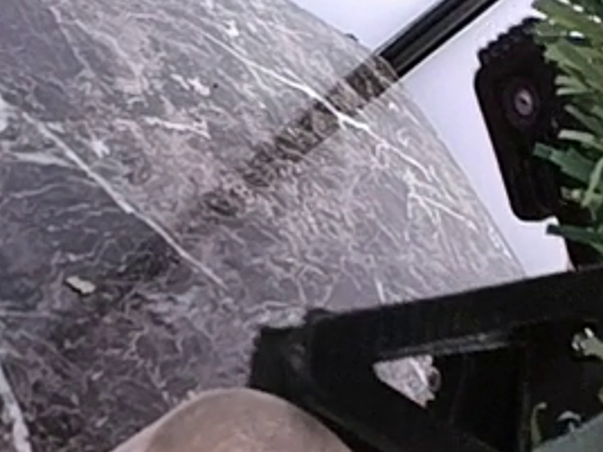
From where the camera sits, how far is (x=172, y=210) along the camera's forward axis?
0.260 meters

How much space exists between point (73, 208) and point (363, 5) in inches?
23.57

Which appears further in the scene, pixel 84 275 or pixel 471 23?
pixel 471 23

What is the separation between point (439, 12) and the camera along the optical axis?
2.725ft

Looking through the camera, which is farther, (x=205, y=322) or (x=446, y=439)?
(x=205, y=322)

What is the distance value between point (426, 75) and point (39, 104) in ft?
2.231

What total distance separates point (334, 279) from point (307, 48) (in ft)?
0.884

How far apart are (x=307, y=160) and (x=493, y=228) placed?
351mm

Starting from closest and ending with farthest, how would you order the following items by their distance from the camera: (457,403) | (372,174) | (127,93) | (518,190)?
(457,403), (518,190), (127,93), (372,174)

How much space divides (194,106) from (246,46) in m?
0.129

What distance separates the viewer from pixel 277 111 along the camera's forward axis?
41.2 centimetres

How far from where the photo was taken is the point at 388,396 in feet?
0.495

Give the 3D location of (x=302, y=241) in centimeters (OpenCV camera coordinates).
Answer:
(0.0, 0.7, 33.1)

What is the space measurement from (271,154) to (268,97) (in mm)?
62

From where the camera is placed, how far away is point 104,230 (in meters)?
0.222

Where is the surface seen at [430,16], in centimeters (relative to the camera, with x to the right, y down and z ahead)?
(14.7, -23.2, 83.4)

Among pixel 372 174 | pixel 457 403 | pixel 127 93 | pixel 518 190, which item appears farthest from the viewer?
pixel 372 174

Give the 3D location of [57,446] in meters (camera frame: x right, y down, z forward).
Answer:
(-0.053, 0.048, 0.158)

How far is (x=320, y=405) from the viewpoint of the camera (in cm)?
15.0

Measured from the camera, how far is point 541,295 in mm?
162

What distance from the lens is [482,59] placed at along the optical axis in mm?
226

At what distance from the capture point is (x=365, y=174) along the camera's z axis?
468 mm

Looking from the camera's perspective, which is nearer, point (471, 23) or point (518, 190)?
point (518, 190)
